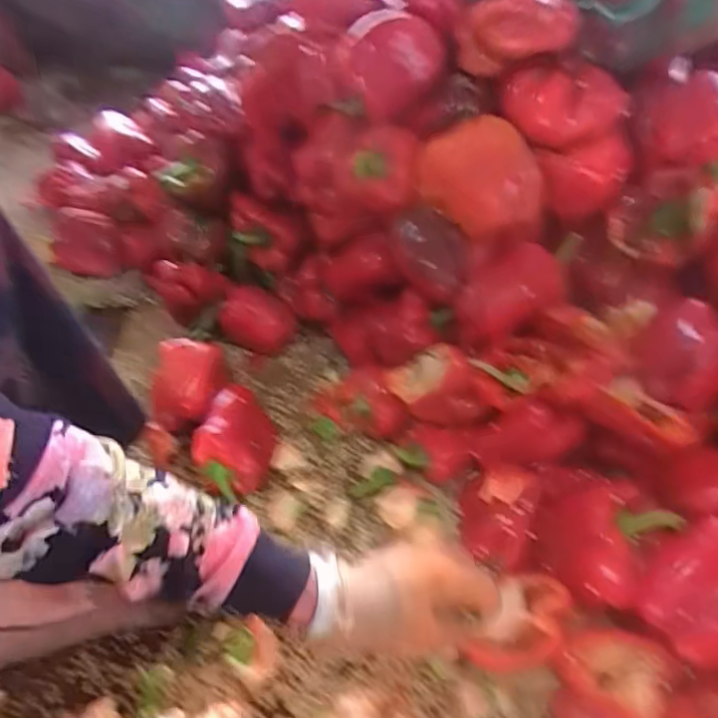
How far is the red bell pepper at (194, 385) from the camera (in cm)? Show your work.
Edges: (178, 337), (178, 433)
Real size ≈ 11.5 cm
Size in pixels = 433 - 337 = 96 px
Focal length ≈ 590 px
Depth = focal length * real size / size in pixels = 590 * 11.5 / 96 = 70.7 cm
